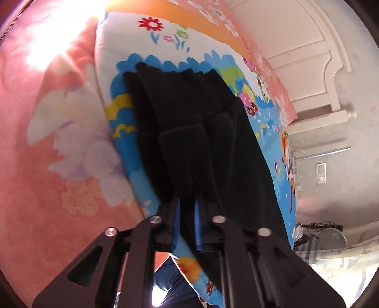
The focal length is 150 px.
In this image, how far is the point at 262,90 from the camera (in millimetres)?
460

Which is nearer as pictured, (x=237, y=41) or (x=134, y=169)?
(x=134, y=169)

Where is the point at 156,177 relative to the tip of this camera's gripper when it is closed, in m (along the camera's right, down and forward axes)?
(-0.029, -0.015, 0.000)

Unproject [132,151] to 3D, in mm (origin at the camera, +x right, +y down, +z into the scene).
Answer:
(-50, -4, 123)

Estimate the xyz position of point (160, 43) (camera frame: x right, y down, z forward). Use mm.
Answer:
(-40, -160, 159)

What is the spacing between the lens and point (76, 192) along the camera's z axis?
8.5cm

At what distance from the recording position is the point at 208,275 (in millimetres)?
138

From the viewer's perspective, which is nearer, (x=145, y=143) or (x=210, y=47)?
(x=145, y=143)

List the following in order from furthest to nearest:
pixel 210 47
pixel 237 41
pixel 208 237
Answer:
1. pixel 237 41
2. pixel 210 47
3. pixel 208 237

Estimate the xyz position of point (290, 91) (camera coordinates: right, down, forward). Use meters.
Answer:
(0.627, -0.398, 0.681)

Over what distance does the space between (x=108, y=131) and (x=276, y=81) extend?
2.561 ft

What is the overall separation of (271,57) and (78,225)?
1.093 metres

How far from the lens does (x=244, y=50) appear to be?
44.9cm

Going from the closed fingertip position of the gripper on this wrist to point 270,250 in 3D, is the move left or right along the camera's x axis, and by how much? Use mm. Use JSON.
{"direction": "right", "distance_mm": 37}

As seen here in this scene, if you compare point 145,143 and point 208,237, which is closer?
point 208,237

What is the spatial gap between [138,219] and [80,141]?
0.283 feet

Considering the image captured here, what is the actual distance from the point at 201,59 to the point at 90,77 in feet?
0.626

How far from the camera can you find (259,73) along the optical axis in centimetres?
49.6

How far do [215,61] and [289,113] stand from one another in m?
0.594

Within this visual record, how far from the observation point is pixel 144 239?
0.195 ft

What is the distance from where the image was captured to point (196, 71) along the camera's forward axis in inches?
8.09

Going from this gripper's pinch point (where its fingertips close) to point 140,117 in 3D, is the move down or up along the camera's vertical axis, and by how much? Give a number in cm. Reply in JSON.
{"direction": "up", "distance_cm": 6.9}

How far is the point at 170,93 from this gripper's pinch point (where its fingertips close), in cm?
9.9

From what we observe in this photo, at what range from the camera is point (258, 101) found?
0.386 metres

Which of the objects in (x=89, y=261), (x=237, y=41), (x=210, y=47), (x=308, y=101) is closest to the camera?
(x=89, y=261)

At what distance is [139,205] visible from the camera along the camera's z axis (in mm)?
124

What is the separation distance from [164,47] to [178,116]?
0.121 metres
